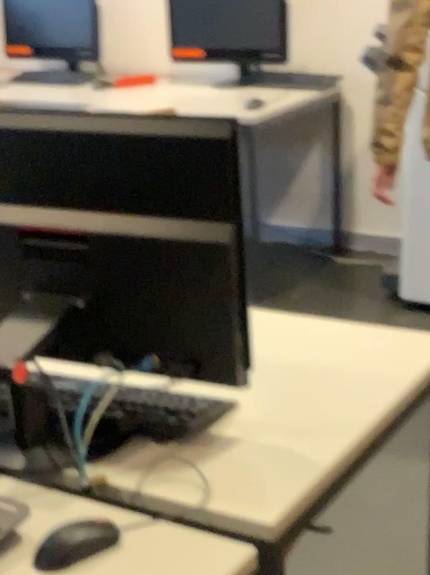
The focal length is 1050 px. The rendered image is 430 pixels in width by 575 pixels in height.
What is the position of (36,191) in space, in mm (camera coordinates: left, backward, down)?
(263, -1576, -139)

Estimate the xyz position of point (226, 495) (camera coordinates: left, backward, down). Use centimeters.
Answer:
(-2, -137, 27)

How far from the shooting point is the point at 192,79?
4.61 meters

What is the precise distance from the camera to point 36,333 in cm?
154

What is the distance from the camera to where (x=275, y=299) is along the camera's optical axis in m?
4.34

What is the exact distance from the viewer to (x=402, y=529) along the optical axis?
8.46 feet

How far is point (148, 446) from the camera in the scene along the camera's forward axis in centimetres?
152

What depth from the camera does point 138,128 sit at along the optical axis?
1453mm

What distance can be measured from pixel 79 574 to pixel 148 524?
129 mm

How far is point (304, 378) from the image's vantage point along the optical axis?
5.59ft

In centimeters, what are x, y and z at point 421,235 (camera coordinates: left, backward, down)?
(-76, -392, -19)

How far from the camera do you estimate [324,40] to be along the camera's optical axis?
4627mm

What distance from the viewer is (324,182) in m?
4.85
